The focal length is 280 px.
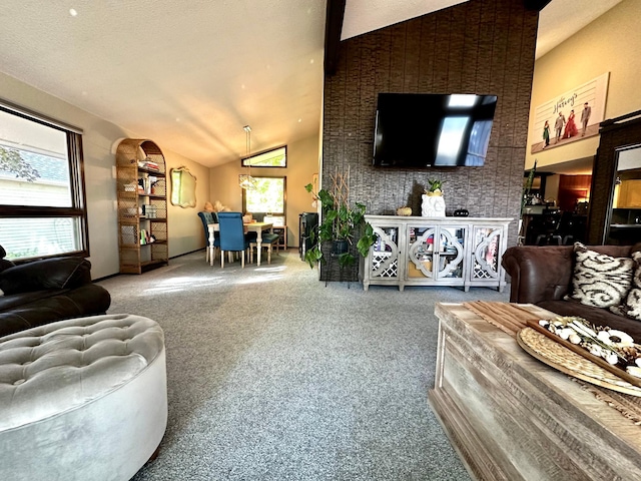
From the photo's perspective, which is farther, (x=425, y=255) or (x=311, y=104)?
(x=311, y=104)

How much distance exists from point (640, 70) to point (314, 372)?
5883mm

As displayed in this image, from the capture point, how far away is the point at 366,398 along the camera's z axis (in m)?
1.50

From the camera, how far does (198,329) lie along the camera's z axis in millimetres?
2352

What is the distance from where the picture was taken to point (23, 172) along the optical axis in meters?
2.91

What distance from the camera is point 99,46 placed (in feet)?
8.38

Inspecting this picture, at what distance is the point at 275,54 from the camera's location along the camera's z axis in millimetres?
3480

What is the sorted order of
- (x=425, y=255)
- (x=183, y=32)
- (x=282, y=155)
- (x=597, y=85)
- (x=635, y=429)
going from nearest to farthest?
(x=635, y=429), (x=183, y=32), (x=425, y=255), (x=597, y=85), (x=282, y=155)

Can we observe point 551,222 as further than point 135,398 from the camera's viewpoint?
Yes

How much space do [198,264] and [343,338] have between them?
3.87m

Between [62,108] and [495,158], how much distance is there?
547 centimetres

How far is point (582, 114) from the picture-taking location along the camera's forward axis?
4.75m

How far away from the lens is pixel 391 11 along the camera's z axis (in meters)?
3.31

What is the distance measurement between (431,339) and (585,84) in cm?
556

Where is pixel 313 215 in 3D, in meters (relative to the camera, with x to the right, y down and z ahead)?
(-0.14, -0.52, 5.93)

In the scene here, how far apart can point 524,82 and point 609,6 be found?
2147mm

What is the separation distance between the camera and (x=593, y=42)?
4.57 metres

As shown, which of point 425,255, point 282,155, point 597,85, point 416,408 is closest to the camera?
point 416,408

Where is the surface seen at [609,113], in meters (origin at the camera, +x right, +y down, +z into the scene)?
(4.46, -1.96, 4.29)

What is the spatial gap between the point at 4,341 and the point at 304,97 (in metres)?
5.01

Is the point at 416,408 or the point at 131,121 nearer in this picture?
the point at 416,408

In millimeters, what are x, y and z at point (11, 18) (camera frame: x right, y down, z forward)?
(-2344, -1683, 2107)

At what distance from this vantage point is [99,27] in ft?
7.75
